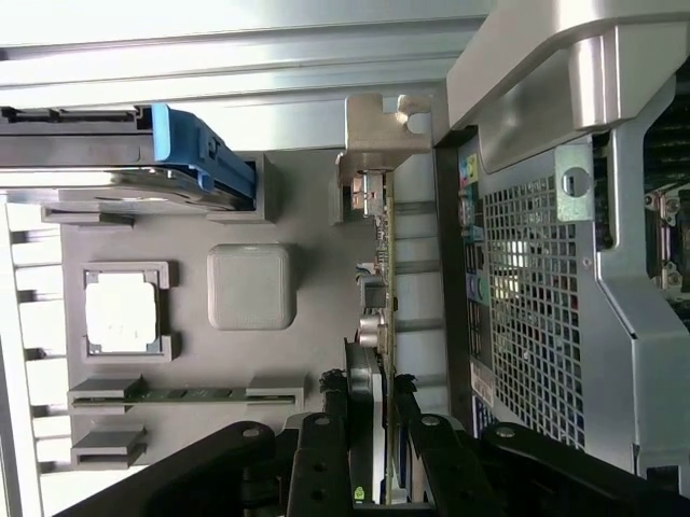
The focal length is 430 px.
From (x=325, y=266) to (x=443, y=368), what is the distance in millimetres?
108

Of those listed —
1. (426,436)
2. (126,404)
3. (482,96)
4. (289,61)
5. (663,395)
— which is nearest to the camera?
(426,436)

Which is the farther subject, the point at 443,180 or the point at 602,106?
the point at 443,180

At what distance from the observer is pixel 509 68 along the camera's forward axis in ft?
0.496

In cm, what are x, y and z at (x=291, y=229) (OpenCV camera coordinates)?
(-3.4, -2.2, 28.0)

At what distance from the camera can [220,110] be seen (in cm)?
28.1

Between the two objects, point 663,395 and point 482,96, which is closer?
point 663,395

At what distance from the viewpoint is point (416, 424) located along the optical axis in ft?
0.351

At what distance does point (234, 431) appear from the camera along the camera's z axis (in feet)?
0.330

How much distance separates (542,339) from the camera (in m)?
0.174

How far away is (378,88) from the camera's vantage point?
28.0cm

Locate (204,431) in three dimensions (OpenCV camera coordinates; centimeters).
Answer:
(-9.4, 11.4, 28.5)

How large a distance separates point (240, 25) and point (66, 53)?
118 mm

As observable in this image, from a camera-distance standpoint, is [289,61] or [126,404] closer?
[126,404]

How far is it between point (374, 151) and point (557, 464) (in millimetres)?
91

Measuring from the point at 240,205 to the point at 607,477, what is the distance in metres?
0.203

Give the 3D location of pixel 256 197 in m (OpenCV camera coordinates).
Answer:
(-0.050, -0.038, 0.241)

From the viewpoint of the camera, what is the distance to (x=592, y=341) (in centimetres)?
13.9

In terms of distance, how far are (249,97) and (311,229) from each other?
0.097 metres

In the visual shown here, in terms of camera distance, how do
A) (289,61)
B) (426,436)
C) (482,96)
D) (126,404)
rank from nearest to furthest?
(426,436), (482,96), (126,404), (289,61)

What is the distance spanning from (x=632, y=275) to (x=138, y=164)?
0.521 feet

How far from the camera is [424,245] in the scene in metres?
0.286

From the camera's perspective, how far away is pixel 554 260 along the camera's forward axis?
0.160 metres
